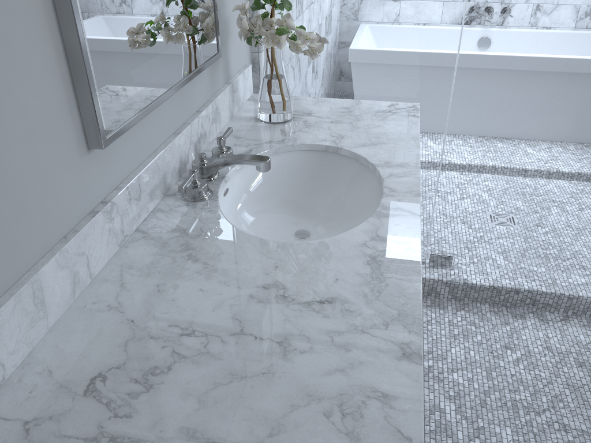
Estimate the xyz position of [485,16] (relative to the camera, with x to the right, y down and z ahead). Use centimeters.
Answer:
(192, -208, 518)

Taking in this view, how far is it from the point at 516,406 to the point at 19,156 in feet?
5.63

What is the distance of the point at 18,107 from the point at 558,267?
146 inches

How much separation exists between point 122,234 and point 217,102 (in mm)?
639

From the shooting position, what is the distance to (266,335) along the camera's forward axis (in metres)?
0.85

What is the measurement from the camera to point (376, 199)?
1.33m

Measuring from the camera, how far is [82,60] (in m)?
0.87

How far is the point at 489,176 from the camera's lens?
14.1 feet

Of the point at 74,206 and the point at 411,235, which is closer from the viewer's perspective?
the point at 74,206

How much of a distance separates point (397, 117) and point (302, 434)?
49.2 inches

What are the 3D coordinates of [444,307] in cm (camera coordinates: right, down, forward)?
(64, 37, 221)

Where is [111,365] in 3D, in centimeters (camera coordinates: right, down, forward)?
(-29, 22, 80)

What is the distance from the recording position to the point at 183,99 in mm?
1360

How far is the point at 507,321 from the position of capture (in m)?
2.13

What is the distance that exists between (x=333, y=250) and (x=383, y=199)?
25cm

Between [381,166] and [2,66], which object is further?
[381,166]

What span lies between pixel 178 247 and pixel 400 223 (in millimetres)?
490

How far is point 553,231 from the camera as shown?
3.81 m

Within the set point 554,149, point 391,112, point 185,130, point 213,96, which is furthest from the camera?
point 554,149

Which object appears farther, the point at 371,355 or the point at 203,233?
the point at 203,233

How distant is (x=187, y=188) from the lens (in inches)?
48.5

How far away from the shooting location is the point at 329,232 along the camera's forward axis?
54.3 inches

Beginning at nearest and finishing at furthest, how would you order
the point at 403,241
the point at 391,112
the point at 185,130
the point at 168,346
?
the point at 168,346 < the point at 403,241 < the point at 185,130 < the point at 391,112
